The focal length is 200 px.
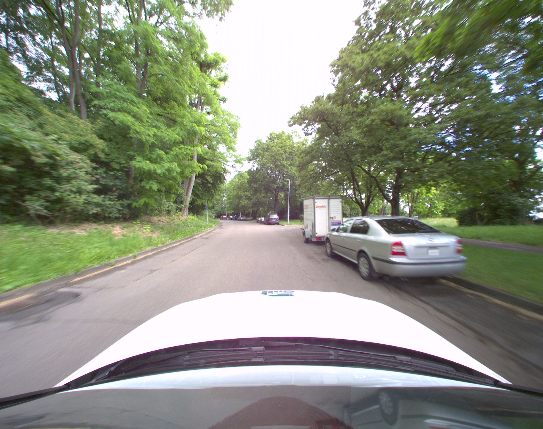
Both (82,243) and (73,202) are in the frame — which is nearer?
(82,243)

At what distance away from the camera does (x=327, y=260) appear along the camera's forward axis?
656cm

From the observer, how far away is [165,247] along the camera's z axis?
30.1ft

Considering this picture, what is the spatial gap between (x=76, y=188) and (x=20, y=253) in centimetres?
246

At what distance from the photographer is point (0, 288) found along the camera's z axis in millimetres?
3615

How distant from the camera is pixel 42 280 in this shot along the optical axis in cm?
423

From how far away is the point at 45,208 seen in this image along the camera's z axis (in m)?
6.29

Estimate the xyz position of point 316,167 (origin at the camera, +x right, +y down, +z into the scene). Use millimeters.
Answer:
(2850, -3162, 14073)

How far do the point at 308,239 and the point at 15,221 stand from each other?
10527mm

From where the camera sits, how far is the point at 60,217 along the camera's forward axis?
712 cm

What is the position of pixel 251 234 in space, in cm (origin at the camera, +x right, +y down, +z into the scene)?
(-170, 150, 1465)

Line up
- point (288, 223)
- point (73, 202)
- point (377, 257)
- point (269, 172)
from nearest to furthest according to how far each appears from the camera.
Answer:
point (377, 257) < point (73, 202) < point (288, 223) < point (269, 172)

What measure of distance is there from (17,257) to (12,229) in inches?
96.0

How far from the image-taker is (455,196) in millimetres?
18554

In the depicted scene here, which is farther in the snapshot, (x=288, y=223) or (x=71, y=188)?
(x=288, y=223)

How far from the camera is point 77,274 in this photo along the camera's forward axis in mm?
4860

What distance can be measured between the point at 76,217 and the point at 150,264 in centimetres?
430

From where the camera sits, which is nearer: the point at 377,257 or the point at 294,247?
the point at 377,257

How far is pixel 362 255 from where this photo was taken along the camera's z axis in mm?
4781

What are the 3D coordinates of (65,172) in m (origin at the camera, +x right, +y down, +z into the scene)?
(-6.57, -1.26, 6.35)

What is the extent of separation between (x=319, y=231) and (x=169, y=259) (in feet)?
20.8

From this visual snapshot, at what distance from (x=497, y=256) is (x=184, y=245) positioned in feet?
38.2

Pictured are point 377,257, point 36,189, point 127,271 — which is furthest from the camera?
point 36,189
